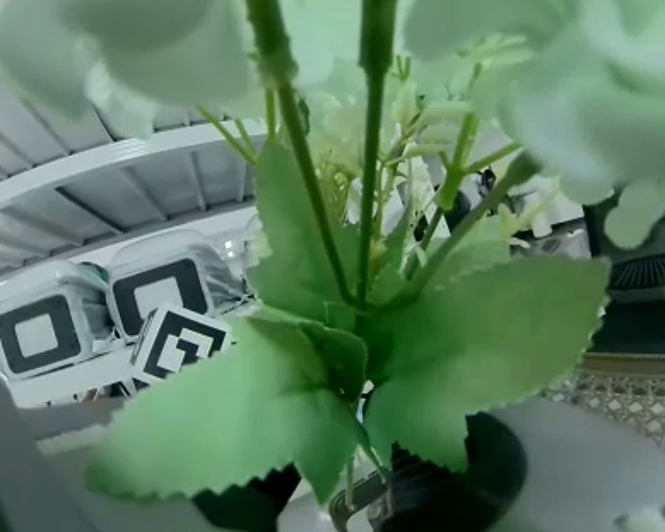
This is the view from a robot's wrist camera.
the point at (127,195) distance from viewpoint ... 26.3 in
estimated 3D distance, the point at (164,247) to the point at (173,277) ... 3.2 in
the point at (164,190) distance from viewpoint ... 29.5 in
